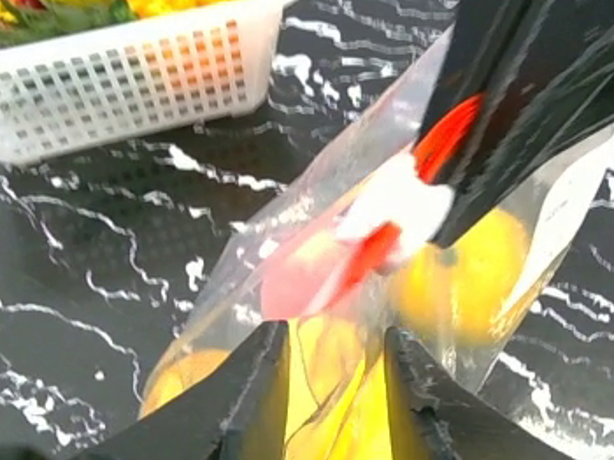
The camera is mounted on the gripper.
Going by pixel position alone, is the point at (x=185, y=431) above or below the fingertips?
Below

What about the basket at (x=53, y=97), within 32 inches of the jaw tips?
Yes

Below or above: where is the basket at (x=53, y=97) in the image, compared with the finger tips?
Above

